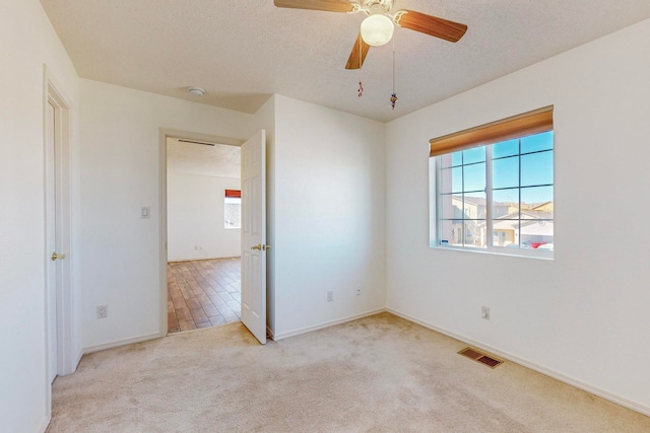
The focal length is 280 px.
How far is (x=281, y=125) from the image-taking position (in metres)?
2.84

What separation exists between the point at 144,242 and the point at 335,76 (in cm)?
238

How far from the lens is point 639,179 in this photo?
179 centimetres

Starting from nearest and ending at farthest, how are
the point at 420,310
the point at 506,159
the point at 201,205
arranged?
the point at 506,159 → the point at 420,310 → the point at 201,205

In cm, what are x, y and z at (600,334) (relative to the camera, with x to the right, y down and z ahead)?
(187, 80, 192)

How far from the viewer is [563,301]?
6.87 feet

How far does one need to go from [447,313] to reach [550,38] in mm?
2421

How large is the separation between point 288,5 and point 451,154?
2325 mm

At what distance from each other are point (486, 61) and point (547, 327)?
6.89 ft

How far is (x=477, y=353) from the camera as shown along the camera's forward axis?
2.50 m

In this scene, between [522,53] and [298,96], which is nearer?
[522,53]

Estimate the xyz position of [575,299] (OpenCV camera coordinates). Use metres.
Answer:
(1.80, 0.60, 2.04)

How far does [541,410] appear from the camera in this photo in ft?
5.81

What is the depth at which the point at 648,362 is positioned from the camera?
1.75 m

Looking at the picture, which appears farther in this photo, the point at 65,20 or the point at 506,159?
the point at 506,159

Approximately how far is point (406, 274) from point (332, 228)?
105 centimetres

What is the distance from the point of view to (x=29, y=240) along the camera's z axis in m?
1.47

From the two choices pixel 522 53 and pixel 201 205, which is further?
pixel 201 205

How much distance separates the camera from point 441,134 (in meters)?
2.95

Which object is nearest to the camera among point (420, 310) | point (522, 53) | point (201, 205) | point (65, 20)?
point (65, 20)

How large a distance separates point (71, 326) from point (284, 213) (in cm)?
192

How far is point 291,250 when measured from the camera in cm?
290

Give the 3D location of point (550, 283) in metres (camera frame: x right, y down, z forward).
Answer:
(1.72, 0.51, 2.16)
